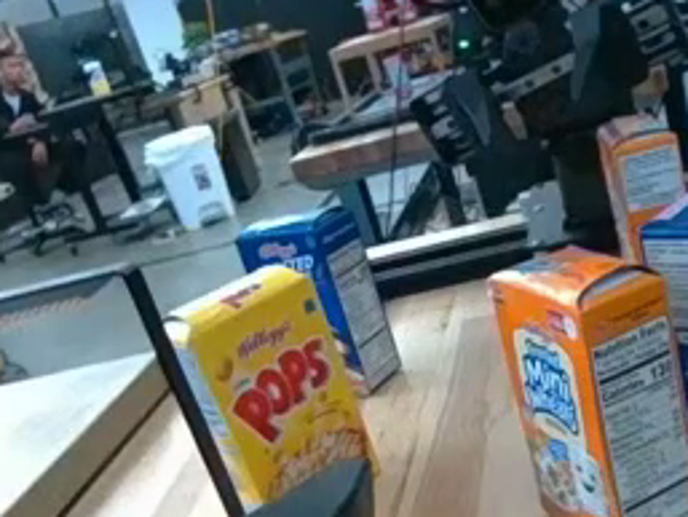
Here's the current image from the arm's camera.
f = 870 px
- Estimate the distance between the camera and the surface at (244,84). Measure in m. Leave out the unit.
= 4.82
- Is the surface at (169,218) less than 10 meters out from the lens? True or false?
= True
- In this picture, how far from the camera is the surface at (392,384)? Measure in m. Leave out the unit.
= 0.61
